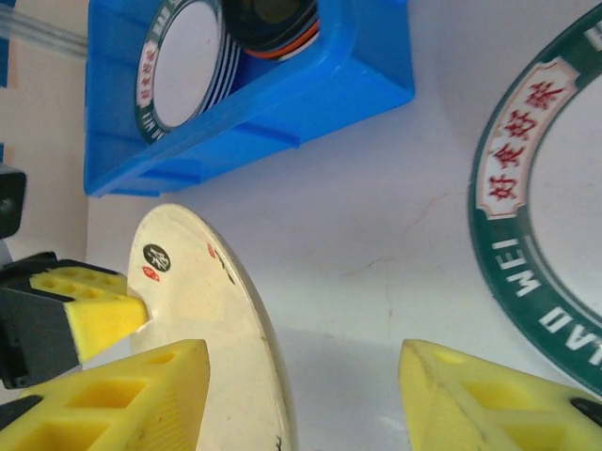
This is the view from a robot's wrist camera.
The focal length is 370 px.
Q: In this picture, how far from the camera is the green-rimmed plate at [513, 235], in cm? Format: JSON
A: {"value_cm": 18.0}
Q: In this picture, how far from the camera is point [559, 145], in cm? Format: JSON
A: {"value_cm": 17.2}
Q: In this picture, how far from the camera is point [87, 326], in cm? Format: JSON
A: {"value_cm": 19.1}
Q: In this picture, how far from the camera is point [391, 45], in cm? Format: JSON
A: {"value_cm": 21.1}
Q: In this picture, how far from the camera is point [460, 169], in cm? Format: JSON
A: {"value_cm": 21.1}
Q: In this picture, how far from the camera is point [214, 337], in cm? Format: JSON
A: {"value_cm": 17.1}
